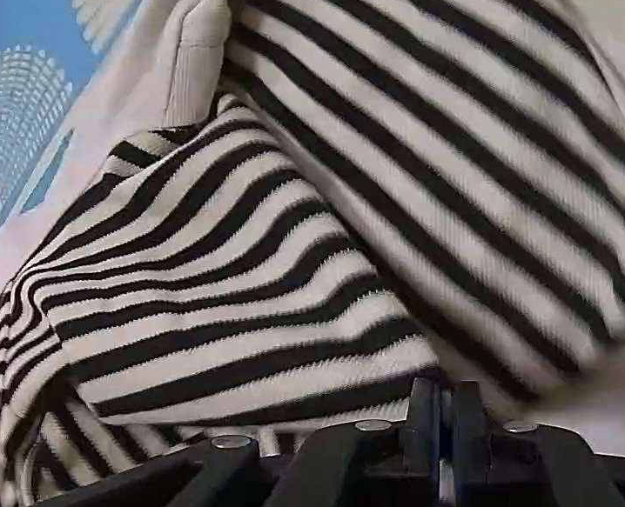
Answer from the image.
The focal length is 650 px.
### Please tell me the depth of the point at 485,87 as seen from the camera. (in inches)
8.1 in

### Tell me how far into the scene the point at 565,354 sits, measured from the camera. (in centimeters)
18.0 cm

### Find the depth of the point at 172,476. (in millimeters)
87 mm

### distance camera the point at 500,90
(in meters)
0.203 m

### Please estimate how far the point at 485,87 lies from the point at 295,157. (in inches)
3.0 in

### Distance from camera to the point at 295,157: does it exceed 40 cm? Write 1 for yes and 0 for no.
0

